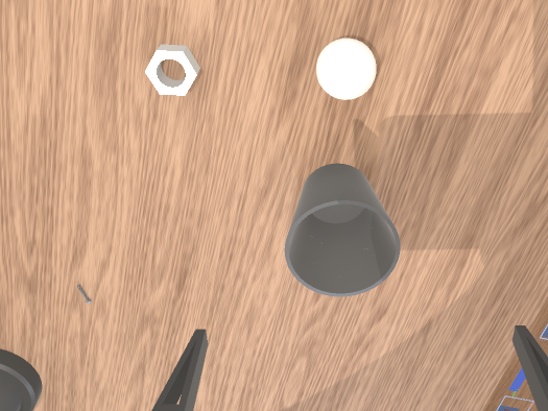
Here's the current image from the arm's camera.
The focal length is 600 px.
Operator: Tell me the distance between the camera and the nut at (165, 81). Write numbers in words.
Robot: forty-four centimetres
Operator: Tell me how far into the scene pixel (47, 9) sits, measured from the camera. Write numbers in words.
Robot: forty-three centimetres
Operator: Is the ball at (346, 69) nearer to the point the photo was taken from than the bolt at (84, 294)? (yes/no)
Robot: yes
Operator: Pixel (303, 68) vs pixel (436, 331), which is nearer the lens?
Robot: pixel (303, 68)
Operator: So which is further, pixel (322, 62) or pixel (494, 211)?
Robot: pixel (494, 211)
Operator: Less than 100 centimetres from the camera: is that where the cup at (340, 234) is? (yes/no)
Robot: yes
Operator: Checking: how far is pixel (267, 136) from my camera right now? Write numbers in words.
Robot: forty-seven centimetres
